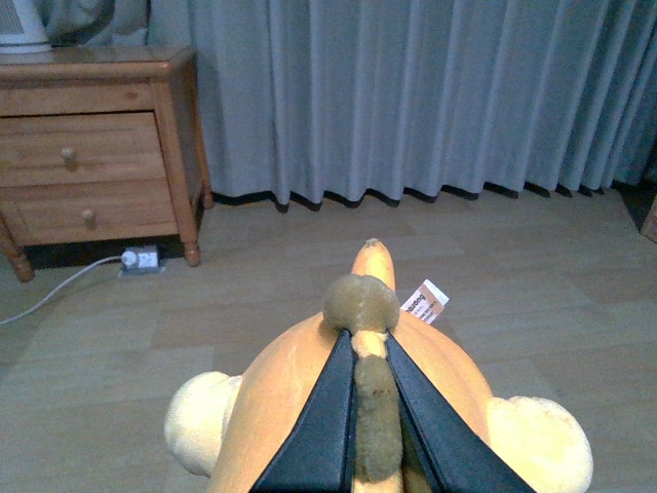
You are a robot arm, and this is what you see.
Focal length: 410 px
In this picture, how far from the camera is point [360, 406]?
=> 7.6 cm
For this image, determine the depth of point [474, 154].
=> 138.5 cm
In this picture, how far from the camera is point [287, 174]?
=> 134.5 cm
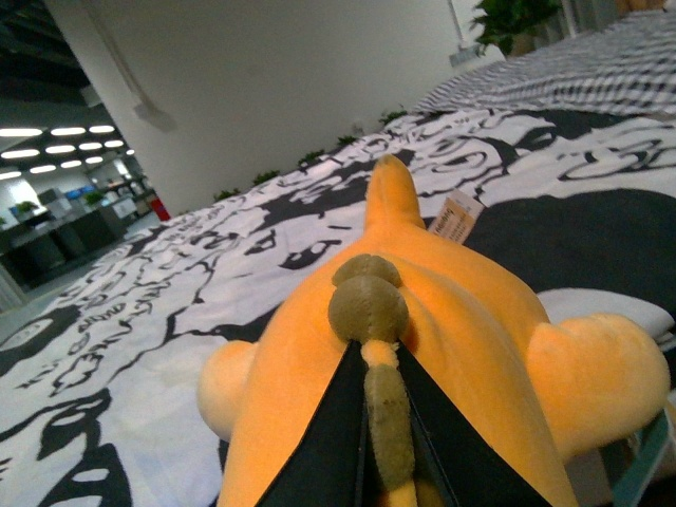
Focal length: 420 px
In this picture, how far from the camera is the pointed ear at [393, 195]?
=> 23.1 cm
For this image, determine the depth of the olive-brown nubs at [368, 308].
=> 9.5 cm
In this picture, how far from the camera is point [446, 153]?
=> 68.9 cm
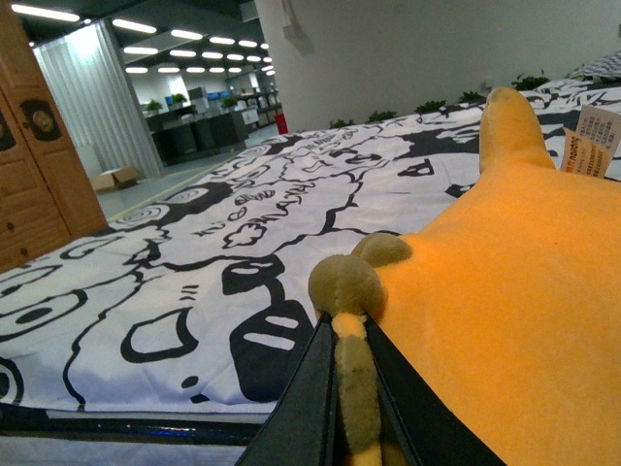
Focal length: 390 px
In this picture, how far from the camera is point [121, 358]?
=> 32.6 cm
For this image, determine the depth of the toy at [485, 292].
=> 13.6 cm
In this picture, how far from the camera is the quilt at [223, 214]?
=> 69.6 cm
